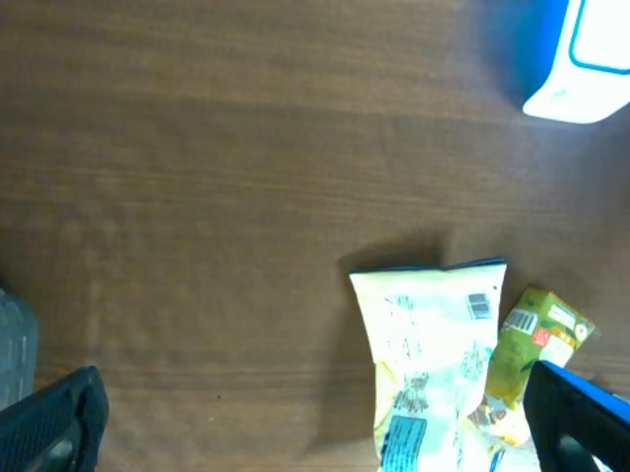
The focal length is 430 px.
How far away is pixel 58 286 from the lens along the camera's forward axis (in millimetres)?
378

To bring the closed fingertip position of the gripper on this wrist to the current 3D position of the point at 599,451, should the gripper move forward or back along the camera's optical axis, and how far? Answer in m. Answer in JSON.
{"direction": "back", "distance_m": 0.024}

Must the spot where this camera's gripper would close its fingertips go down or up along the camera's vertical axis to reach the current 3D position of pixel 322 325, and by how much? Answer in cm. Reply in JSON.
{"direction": "down", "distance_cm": 5.0}

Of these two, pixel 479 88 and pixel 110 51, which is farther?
pixel 479 88

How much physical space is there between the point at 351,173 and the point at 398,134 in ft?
0.21

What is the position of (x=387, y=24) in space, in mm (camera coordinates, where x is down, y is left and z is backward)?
(-217, -75, -433)

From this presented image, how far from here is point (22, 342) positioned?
13.55 inches

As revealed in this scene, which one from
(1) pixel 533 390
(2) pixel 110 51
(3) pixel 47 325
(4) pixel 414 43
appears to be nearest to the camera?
(1) pixel 533 390

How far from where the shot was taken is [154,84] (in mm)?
403

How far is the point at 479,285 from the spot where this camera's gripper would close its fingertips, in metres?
0.29

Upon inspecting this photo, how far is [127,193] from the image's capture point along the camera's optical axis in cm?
39.2

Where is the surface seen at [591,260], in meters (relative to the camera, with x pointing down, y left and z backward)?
(0.025, -0.285, -0.433)

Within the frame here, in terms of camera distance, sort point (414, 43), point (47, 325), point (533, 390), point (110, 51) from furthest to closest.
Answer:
1. point (414, 43)
2. point (110, 51)
3. point (47, 325)
4. point (533, 390)

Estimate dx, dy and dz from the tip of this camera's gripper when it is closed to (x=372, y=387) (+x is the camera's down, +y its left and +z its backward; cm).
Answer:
(10.8, -5.4, -30.3)

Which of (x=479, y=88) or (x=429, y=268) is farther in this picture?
(x=479, y=88)

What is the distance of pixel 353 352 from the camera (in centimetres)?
39.9

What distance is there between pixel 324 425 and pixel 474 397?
0.14 metres

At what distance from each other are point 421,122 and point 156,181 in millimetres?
264

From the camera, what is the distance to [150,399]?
37.7cm

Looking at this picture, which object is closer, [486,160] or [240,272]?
[240,272]

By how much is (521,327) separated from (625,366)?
146 mm

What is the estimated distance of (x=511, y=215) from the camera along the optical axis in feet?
1.41

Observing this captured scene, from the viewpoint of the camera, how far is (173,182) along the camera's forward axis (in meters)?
0.40

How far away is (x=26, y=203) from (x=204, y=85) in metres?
0.19

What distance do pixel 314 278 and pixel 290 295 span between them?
0.089 ft

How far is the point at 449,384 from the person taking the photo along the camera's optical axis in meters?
0.35

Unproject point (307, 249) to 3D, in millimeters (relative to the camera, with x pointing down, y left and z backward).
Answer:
(13, 7, -404)
